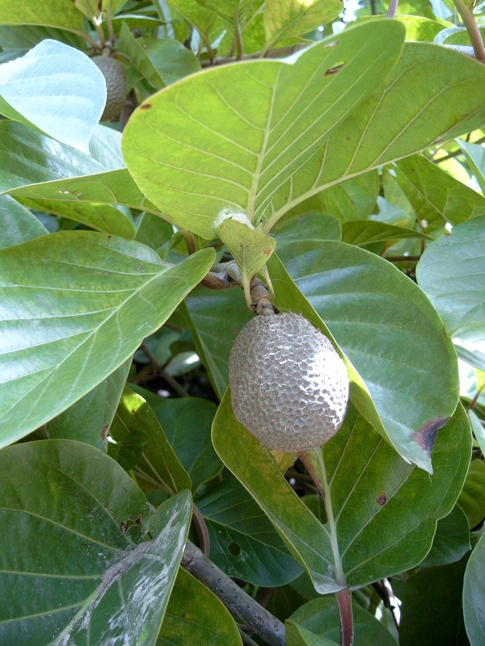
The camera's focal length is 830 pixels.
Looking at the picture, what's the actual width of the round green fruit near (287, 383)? Approx. 4.9 centimetres.
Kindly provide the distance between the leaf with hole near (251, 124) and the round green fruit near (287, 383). Approx. 10.6 centimetres.
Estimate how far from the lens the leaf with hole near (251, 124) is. Approx. 29.8 centimetres.
